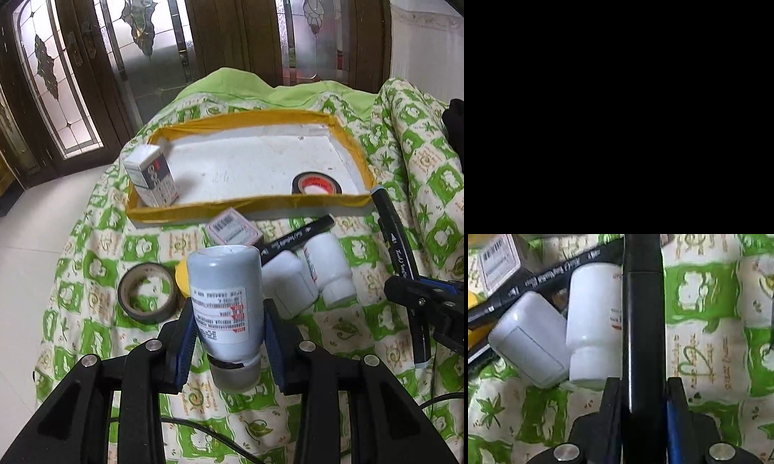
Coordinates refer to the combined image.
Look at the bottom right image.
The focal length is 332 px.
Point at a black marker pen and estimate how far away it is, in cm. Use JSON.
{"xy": [642, 369], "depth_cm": 10.8}
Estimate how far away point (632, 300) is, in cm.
11.4
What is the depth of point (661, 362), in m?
0.109
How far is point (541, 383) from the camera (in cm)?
18.6
